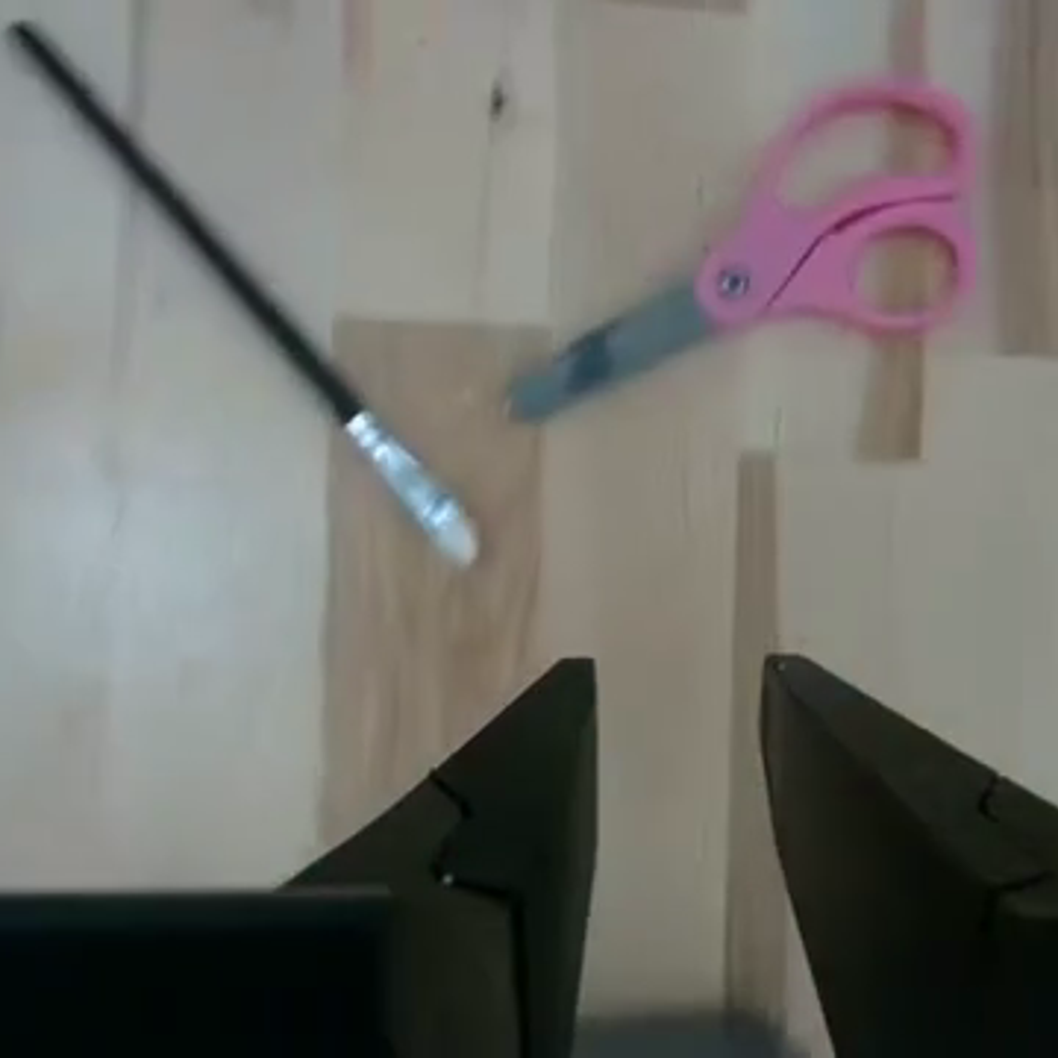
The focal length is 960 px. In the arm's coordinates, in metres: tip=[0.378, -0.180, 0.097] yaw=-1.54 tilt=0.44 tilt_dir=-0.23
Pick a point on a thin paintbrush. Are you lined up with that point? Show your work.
Thin paintbrush: pixel (239, 289)
Going straight down, the gripper lands at: (597, 659)
Error right in the picture ≈ -0.077 m
Error up in the picture ≈ 0.079 m
Picture right, in the arm's axes = (cos(yaw), sin(yaw)) = (cos(-1.54), sin(-1.54)) = (0.031, -1.000)
Picture up, in the arm's axes = (-sin(yaw), cos(yaw)) = (1.000, 0.031)
Move = error right × picture right + error up × picture up = -0.077 × (0.031, -1.000) + 0.079 × (1.000, 0.031) = (0.077, 0.079) m
Target = tip + move = (0.378, -0.180) + (0.077, 0.079) = (0.455, -0.101) m
Distance to move = √(0.077² + 0.079²) = 0.110 m
Lined up (within 0.02 m)? 0.110 ≥ 0.02, so no
